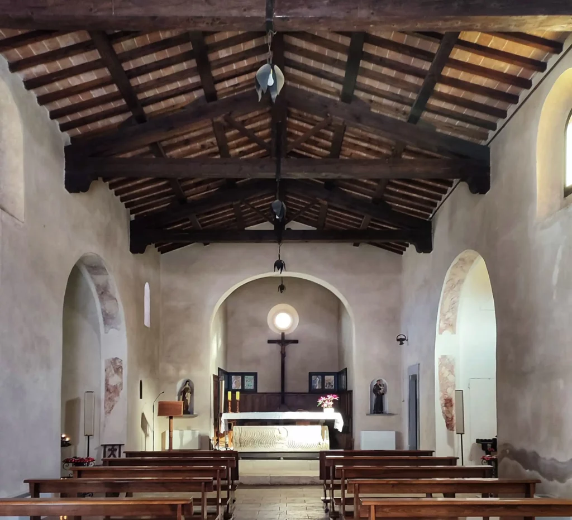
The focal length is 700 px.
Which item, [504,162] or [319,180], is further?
[319,180]

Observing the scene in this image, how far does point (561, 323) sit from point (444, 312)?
5.09 meters

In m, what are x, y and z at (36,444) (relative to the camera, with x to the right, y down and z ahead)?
(-2.63, 1.95, 7.36)

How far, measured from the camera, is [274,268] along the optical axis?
571 inches

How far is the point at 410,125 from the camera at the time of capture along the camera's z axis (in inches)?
339

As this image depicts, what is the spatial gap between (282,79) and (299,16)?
1.53ft

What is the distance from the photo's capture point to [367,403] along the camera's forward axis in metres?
14.6

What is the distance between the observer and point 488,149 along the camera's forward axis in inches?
337

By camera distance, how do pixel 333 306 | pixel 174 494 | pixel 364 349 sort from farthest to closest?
pixel 333 306
pixel 364 349
pixel 174 494

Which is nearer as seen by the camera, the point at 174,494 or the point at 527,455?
the point at 527,455

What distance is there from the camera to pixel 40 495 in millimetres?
7289

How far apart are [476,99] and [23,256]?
517 centimetres

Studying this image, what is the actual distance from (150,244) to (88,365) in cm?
301

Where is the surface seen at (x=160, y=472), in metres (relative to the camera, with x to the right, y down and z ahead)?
(-1.32, 2.23, 7.32)

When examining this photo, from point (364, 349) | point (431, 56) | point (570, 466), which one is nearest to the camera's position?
point (570, 466)

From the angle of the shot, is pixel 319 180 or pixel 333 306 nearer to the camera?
pixel 319 180

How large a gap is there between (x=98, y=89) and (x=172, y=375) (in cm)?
799

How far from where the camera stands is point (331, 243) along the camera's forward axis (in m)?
14.9

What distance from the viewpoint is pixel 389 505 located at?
4.94 metres

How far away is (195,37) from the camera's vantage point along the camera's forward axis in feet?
24.0

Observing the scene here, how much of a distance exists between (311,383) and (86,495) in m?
10.8

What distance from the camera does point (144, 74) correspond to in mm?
7812

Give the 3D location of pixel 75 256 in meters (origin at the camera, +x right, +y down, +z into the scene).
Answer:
(-2.72, -0.05, 9.02)
